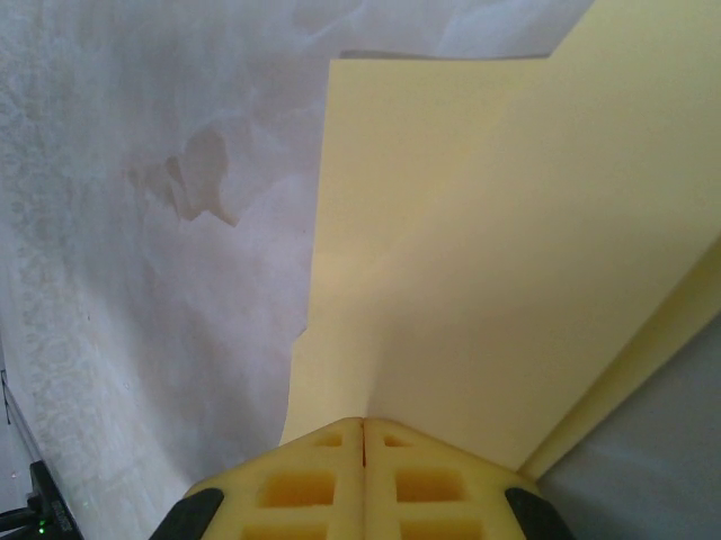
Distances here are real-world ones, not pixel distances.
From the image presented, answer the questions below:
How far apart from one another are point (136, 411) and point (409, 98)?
19.6 centimetres

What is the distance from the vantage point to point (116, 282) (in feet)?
0.660

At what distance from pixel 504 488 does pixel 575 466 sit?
0.038 feet

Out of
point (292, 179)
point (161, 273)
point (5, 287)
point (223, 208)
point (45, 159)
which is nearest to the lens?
point (292, 179)

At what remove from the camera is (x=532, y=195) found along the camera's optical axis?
6.4 centimetres

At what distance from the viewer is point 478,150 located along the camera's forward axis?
6.9 centimetres

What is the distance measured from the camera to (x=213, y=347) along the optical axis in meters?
0.142

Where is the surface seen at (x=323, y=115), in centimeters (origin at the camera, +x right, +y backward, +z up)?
(-0.8, -9.3, 3.3)

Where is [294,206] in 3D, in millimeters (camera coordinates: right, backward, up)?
(-15, -103, 16)

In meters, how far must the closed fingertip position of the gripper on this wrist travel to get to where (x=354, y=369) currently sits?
0.015

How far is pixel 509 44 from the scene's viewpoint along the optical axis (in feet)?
0.209

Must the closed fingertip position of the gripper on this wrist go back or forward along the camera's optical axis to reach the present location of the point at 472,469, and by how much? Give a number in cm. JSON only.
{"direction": "back", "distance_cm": 2.4}

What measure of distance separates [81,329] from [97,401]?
4.3 cm

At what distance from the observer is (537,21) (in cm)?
6.1

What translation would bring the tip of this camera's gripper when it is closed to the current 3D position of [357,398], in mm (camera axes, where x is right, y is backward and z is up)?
(-1, -2, 9)

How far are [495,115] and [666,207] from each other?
0.087 ft

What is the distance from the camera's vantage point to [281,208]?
107 mm

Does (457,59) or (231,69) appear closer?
(457,59)

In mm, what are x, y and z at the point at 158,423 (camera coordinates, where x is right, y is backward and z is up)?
(-86, -187, -63)

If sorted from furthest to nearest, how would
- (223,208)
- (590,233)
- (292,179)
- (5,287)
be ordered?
(5,287), (223,208), (292,179), (590,233)

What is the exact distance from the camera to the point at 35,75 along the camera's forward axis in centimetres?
25.6

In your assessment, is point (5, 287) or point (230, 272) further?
point (5, 287)

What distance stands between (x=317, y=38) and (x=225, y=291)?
0.243 feet

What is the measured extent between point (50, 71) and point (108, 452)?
0.212 m

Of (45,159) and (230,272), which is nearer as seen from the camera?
(230,272)

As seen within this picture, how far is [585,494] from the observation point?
6.5 centimetres

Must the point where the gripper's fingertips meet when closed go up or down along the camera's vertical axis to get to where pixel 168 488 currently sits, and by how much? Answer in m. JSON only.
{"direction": "down", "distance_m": 0.057}
